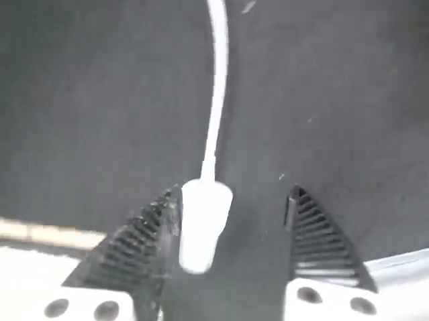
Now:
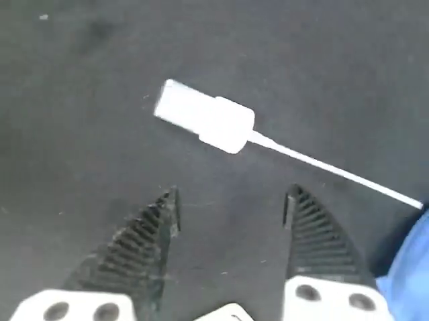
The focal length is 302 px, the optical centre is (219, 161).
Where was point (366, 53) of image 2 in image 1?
out of view
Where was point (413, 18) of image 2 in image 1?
out of view
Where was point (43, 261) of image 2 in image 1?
out of view
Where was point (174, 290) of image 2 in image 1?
out of view
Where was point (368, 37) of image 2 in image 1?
out of view
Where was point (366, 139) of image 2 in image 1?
out of view
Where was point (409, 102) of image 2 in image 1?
out of view
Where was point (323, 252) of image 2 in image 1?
on the gripper
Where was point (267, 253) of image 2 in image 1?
out of view
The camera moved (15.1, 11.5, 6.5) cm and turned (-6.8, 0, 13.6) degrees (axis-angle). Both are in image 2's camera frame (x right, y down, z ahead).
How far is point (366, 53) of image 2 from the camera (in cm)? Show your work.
Same point in image 1: out of view, so can't triangulate
Depth ≈ 16.9 cm
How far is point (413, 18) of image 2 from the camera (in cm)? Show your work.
Same point in image 1: out of view, so can't triangulate
Depth ≈ 16.4 cm
